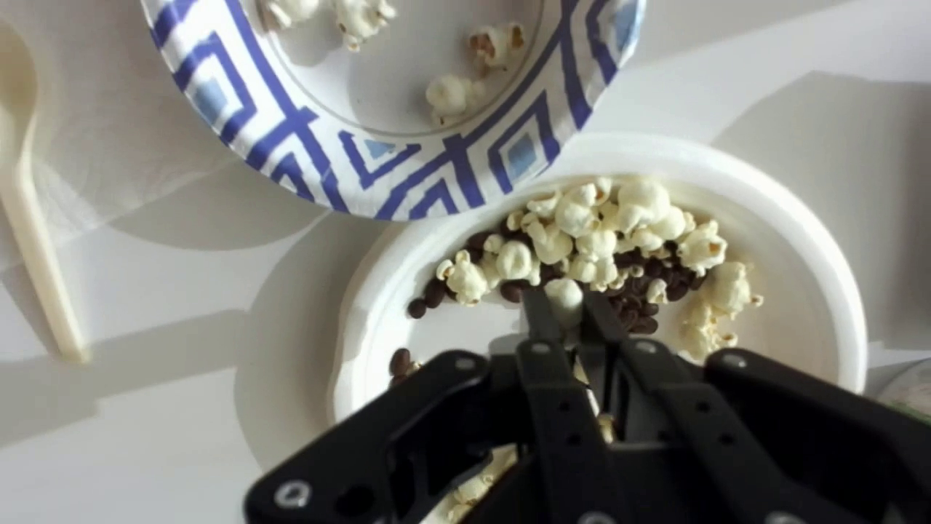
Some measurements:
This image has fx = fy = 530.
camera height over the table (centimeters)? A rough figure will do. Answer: 21 centimetres.
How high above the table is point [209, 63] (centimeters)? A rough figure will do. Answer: 3 centimetres.
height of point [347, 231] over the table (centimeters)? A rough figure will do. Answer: 0 centimetres.
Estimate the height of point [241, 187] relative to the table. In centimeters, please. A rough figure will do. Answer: 0 centimetres.
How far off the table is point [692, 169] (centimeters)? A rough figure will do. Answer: 2 centimetres.
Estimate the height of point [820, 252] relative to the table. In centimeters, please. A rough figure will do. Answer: 2 centimetres.
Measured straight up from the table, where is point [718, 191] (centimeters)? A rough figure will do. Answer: 2 centimetres.
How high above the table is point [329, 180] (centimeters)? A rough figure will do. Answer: 3 centimetres.
